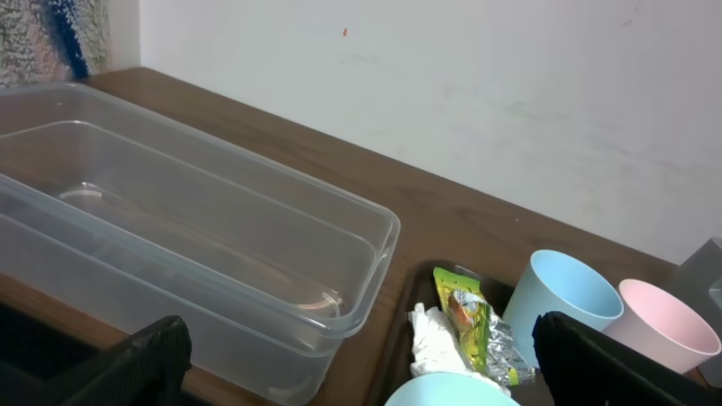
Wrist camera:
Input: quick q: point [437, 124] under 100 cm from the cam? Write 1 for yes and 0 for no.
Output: 1
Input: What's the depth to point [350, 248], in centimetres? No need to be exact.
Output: 32 cm
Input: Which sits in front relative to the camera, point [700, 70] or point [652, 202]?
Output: point [700, 70]
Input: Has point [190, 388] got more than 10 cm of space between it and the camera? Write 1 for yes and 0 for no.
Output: 1
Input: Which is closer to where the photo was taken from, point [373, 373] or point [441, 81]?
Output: point [373, 373]
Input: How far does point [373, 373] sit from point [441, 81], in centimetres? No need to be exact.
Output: 44 cm
